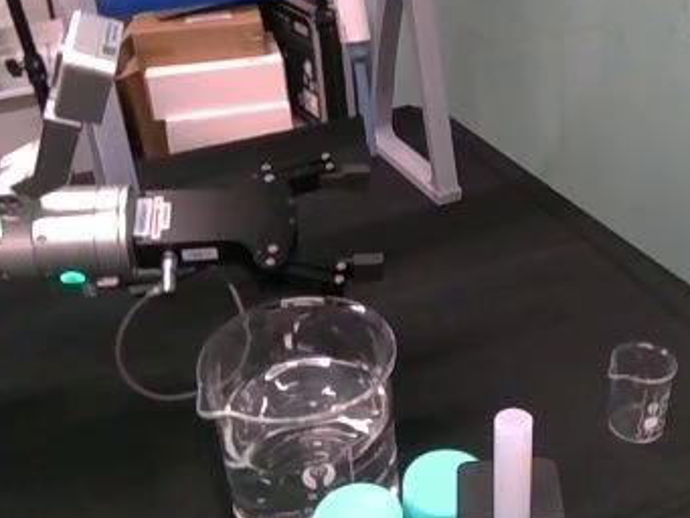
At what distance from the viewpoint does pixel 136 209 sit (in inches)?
20.07

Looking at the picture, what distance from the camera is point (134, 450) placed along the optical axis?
52.4 cm

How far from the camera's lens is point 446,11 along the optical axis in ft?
4.82

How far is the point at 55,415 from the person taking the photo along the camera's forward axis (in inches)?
22.06

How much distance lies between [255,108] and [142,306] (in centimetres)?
133.3

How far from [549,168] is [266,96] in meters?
0.86

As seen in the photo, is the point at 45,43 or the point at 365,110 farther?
the point at 45,43

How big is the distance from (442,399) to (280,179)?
0.597ft

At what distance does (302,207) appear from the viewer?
2.556 ft

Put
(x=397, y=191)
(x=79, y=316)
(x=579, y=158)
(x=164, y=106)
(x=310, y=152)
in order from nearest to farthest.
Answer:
(x=79, y=316) < (x=397, y=191) < (x=310, y=152) < (x=579, y=158) < (x=164, y=106)

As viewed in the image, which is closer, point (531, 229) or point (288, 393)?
point (288, 393)

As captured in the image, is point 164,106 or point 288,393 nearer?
point 288,393

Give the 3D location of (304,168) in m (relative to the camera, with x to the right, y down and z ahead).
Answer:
(-0.026, -0.062, 0.547)

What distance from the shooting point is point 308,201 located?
2.591ft

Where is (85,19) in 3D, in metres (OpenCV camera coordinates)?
(-0.126, -0.119, 0.405)

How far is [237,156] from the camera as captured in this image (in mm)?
888

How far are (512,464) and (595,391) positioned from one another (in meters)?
0.40

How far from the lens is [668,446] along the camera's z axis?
0.48 metres

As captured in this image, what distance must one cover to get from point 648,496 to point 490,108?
1.05 meters

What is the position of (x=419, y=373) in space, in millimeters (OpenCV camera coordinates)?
(53, 79, 562)

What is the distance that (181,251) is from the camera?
0.50m

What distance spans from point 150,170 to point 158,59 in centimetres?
113.5

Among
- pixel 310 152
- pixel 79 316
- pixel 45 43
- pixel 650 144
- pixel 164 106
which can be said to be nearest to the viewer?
pixel 79 316
